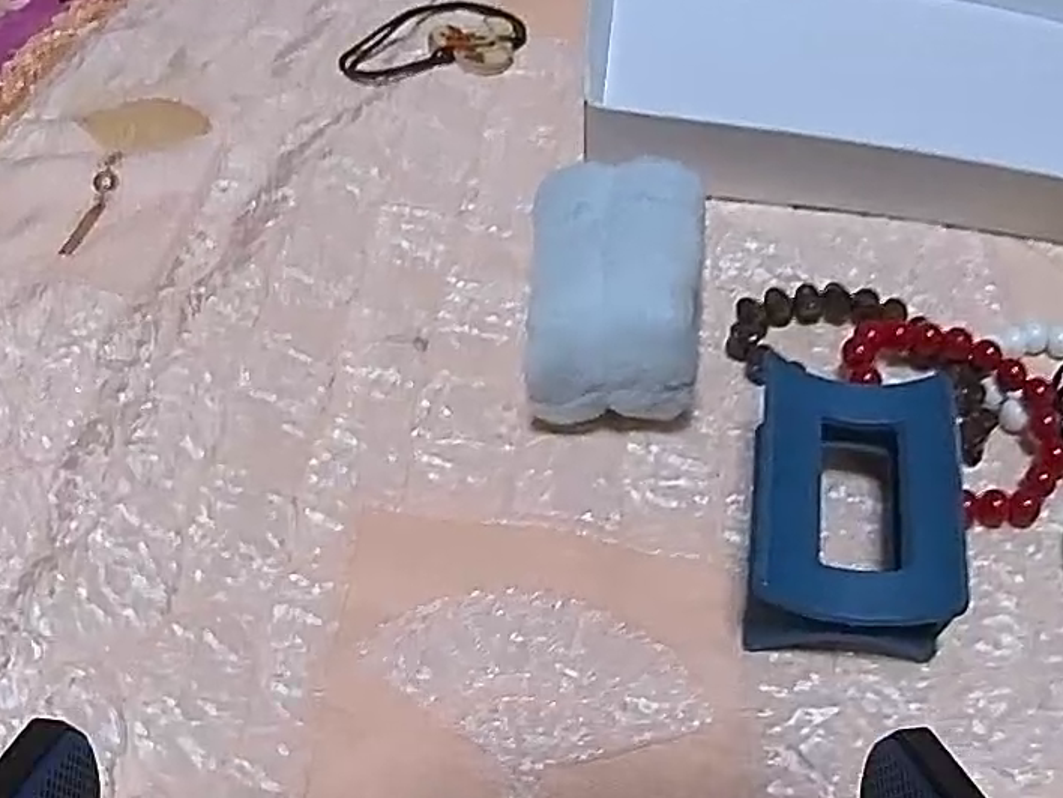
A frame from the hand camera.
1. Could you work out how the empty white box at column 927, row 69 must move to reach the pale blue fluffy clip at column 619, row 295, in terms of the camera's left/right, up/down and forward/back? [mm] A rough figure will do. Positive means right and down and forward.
(-161, 135, -118)
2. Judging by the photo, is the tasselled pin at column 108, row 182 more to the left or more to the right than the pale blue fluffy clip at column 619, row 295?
left
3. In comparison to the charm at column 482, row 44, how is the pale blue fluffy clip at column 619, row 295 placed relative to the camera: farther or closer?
closer
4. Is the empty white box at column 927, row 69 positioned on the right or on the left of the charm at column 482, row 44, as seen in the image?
right
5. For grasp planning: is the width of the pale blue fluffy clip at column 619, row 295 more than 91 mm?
No
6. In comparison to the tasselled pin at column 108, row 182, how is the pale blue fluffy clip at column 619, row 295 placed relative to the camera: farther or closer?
closer
